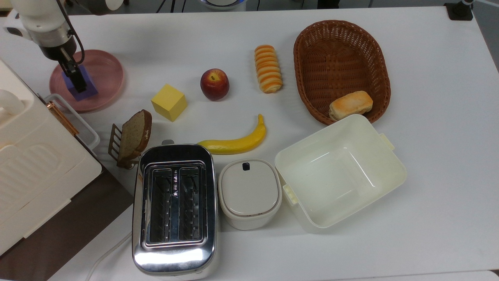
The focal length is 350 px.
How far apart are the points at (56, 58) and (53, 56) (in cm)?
1.0
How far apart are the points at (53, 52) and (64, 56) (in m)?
0.03
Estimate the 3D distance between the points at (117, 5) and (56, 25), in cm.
12.9
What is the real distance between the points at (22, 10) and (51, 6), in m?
0.05
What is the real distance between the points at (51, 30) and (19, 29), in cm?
7.2
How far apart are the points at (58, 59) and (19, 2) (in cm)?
16.9
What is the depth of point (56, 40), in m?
0.73
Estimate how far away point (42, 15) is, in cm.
66.3
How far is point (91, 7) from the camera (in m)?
0.68
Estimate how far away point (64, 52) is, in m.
0.77
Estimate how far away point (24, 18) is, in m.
0.67
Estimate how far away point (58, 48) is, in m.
0.76
